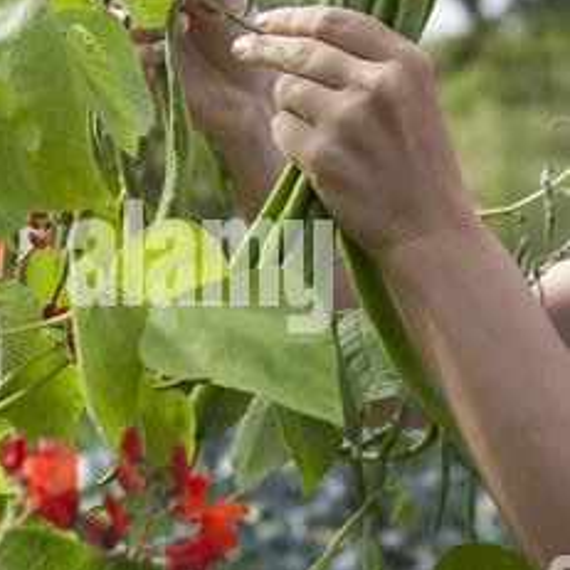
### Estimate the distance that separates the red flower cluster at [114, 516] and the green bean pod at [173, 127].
I get 0.46 m.

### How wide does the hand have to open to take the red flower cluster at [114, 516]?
Roughly 0.05 m.

